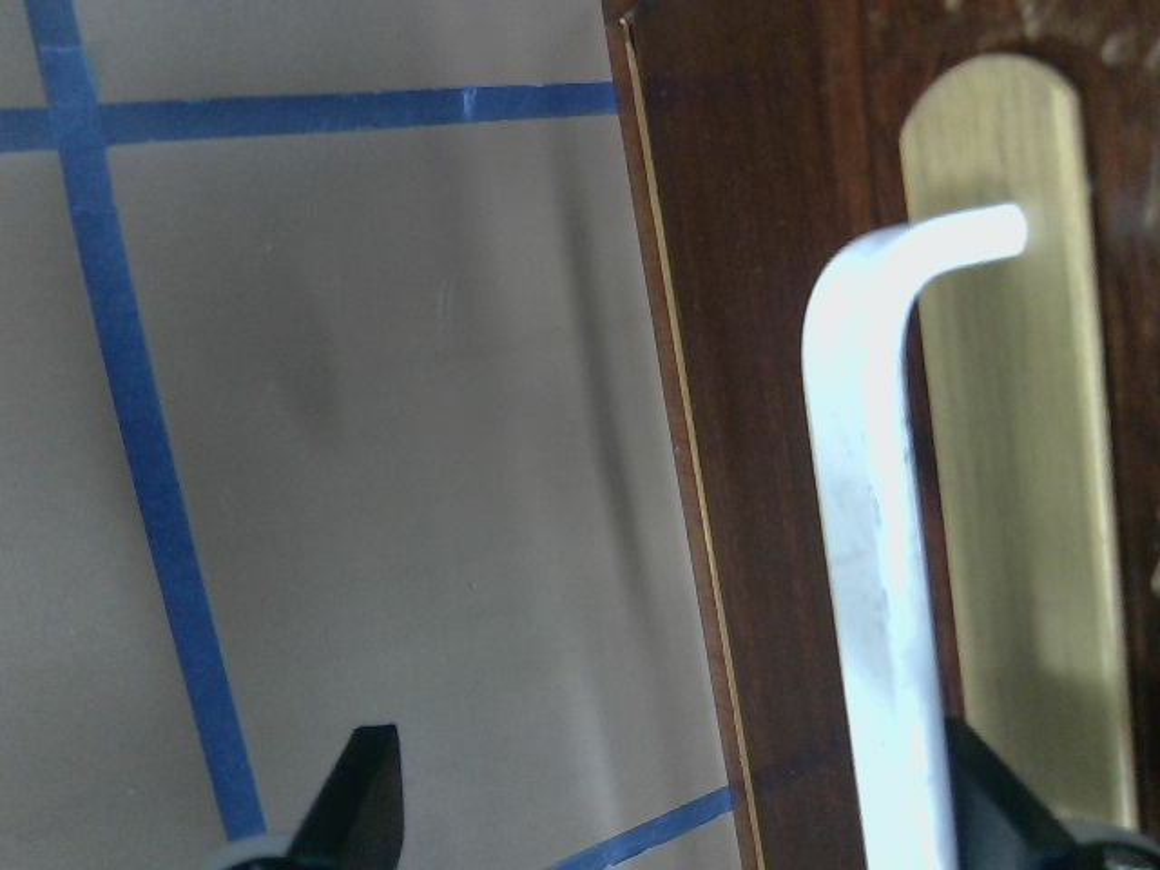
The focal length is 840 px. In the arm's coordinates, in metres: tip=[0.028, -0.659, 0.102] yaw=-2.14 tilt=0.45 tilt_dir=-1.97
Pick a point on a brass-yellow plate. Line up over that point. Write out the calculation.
Brass-yellow plate: at (1015, 470)
Spot straight below the gripper: (480, 618)
Error right in the picture ~ 0.055 m
Error up in the picture ~ 0.051 m
Picture right, in the arm's axes = (cos(yaw), sin(yaw)) = (cos(-2.14), sin(-2.14)) = (-0.539, -0.842)
Picture up, in the arm's axes = (-sin(yaw), cos(yaw)) = (0.842, -0.539)
Move = error right * picture right + error up * picture up = 0.055 * (-0.539, -0.842) + 0.051 * (0.842, -0.539) = (0.013, -0.074) m
New position = tip + move = (0.028, -0.659) + (0.013, -0.074) = (0.041, -0.733) m
Distance to move = sqrt(0.013**2 + (-0.074)**2) = 0.075 m
Lined up to begin with (within 0.02 m)? 0.075 >= 0.02, so no
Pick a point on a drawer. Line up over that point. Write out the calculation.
Drawer: at (762, 454)
Spot straight below the gripper: (480, 618)
Error right in the picture ~ 0.068 m
Error up in the picture ~ 0.049 m
Picture right, in the arm's axes = (cos(yaw), sin(yaw)) = (cos(-2.14), sin(-2.14)) = (-0.539, -0.842)
Picture up, in the arm's axes = (-sin(yaw), cos(yaw)) = (0.842, -0.539)
Move = error right * picture right + error up * picture up = 0.068 * (-0.539, -0.842) + 0.049 * (0.842, -0.539) = (0.005, -0.084) m
New position = tip + move = (0.028, -0.659) + (0.005, -0.084) = (0.033, -0.743) m
Distance to move = sqrt(0.005**2 + (-0.084)**2) = 0.084 m
Lined up to begin with (within 0.02 m)? 0.084 >= 0.02, so no
